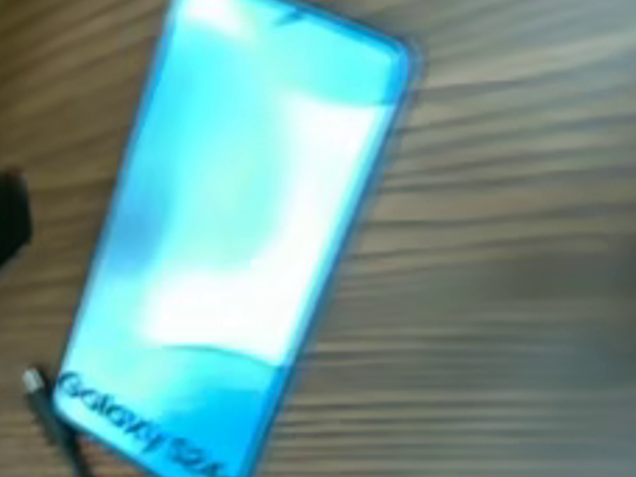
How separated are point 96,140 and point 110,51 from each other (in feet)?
0.10

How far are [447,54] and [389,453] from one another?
4.61 inches

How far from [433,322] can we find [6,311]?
0.15m

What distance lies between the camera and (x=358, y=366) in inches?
10.70

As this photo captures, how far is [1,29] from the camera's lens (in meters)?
0.30

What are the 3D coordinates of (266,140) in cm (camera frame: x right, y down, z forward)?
(-1.5, -2.8, 26.1)

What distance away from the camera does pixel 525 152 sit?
0.801 feet

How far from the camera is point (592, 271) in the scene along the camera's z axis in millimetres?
244

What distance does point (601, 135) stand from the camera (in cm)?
23.7

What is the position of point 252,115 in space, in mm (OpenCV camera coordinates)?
(-19, -36, 261)

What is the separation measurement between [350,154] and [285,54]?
3.4 cm

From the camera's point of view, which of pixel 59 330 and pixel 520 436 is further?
pixel 59 330

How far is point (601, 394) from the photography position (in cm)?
24.8

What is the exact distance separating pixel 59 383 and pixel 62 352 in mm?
11

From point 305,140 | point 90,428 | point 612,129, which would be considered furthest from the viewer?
point 90,428

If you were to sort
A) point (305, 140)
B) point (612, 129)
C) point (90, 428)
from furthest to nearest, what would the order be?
point (90, 428), point (305, 140), point (612, 129)

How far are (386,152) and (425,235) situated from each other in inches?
1.02

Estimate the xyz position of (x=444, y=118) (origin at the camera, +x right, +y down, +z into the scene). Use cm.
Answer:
(3.4, -3.3, 25.0)

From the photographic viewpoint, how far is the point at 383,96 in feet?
0.81

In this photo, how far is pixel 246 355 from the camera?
0.906ft

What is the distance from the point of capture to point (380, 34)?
25.1cm

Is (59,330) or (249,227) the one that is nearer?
(249,227)

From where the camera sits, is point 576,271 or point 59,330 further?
point 59,330
